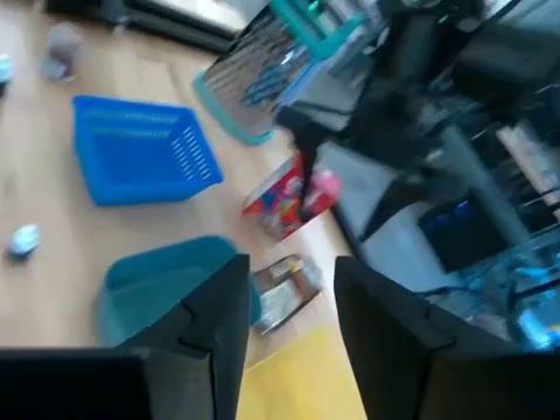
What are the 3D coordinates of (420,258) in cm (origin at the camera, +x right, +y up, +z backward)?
(100.0, -34.6, -275.9)

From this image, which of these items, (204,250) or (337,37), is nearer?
(204,250)

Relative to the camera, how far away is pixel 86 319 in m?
0.331

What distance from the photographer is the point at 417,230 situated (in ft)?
9.707

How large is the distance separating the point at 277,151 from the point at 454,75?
0.387 meters

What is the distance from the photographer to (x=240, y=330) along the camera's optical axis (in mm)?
84

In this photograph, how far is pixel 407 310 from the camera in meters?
0.073

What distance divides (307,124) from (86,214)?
24.1 cm

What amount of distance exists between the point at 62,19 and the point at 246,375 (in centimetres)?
51.5

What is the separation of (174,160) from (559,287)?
366.7cm

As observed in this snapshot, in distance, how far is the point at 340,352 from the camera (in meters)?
0.414

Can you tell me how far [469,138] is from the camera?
3.045m

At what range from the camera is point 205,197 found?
50.3 cm

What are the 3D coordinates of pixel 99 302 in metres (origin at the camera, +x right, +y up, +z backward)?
(-0.169, -0.087, -0.344)

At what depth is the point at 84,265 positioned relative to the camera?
1.160ft

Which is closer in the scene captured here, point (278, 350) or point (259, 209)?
point (278, 350)

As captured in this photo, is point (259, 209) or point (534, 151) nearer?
point (259, 209)

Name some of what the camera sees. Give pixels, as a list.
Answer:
- red carton [291,200]
